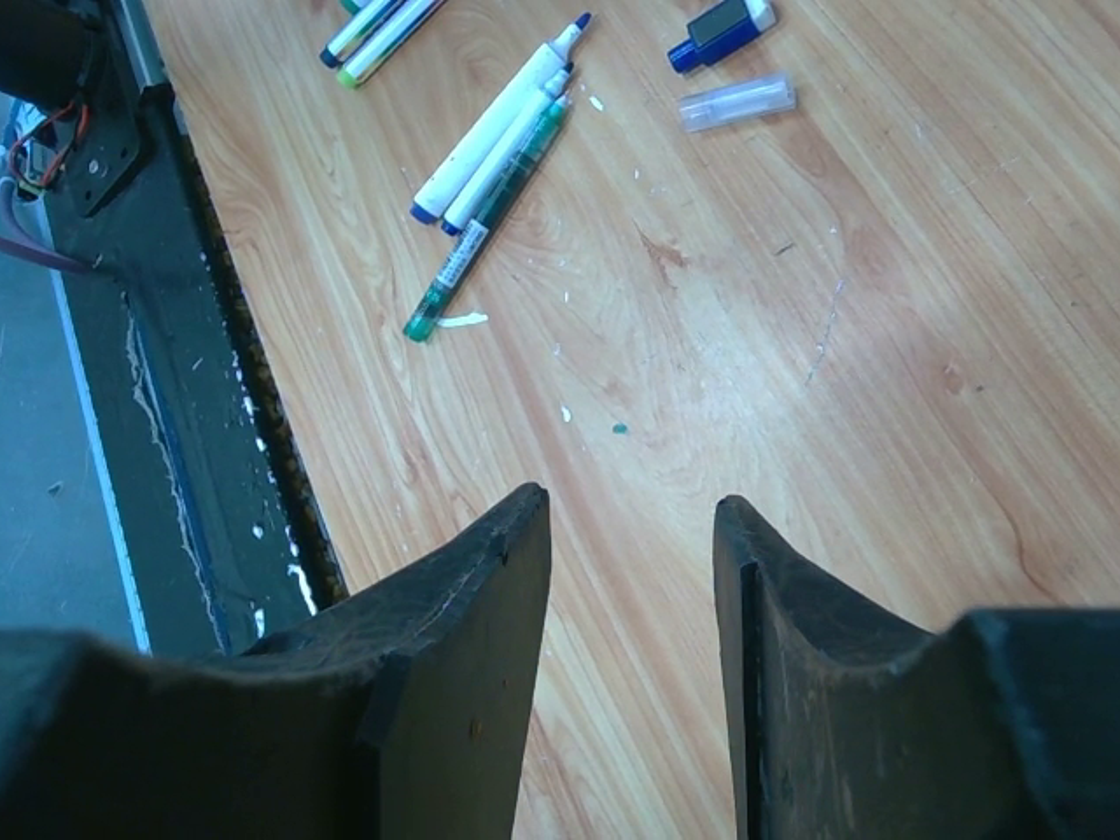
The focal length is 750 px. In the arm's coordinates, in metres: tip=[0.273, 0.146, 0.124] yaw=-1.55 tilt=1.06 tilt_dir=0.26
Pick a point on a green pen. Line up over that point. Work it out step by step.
Green pen: pixel (520, 170)
Where the gripper would land: (780, 511)
Offset right in the image ≈ -0.104 m
Offset up in the image ≈ 0.141 m
Image right, in the arm's axes = (cos(yaw), sin(yaw)) = (cos(-1.55), sin(-1.55)) = (0.021, -1.000)
Image up, in the arm's axes = (-sin(yaw), cos(yaw)) = (1.000, 0.021)
Move = offset right * image right + offset up * image up = -0.104 * (0.021, -1.000) + 0.141 * (1.000, 0.021) = (0.139, 0.107) m
Target = tip + move = (0.273, 0.146) + (0.139, 0.107) = (0.412, 0.253) m
Length of the move = sqrt(0.139^2 + 0.107^2) = 0.175 m
Lined up to begin with (within 0.02 m)? 0.175 >= 0.02, so no
